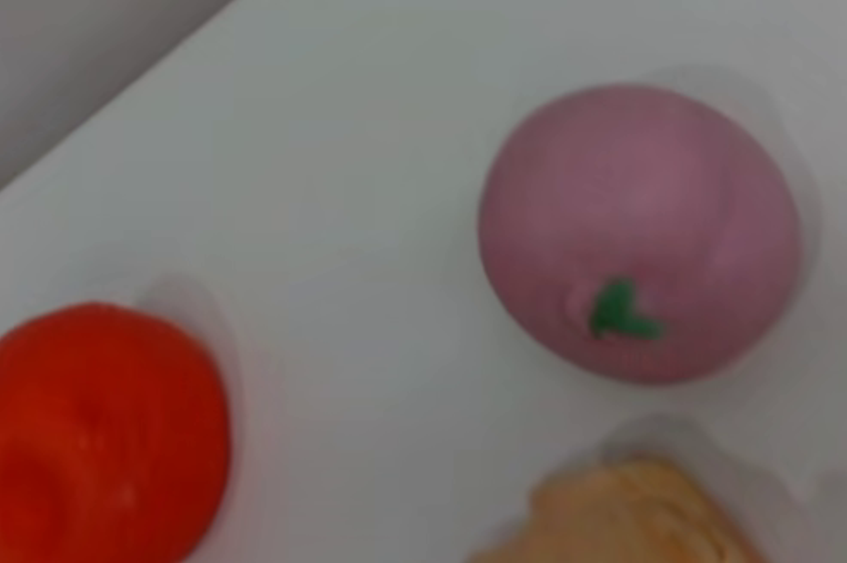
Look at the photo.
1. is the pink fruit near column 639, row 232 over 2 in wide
Yep
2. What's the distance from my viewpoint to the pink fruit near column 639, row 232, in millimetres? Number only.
202
